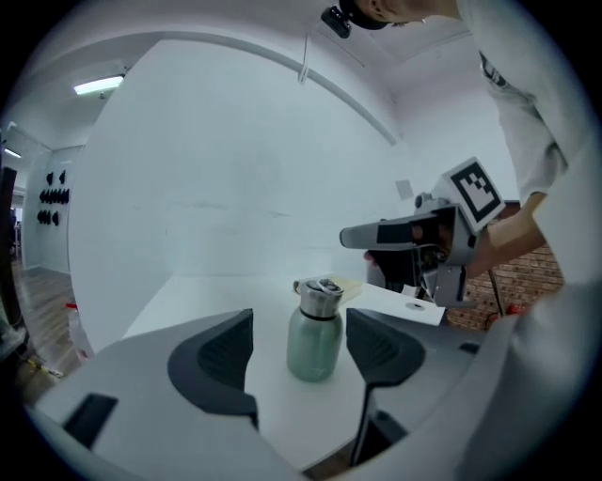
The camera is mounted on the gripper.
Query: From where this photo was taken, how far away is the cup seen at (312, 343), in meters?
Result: 0.145
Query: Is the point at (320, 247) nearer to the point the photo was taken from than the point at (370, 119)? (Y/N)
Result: Y.
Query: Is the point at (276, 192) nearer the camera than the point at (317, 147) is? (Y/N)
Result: Y.
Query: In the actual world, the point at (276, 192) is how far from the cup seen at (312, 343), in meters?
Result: 0.623
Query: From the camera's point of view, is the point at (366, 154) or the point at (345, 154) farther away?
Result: point at (366, 154)
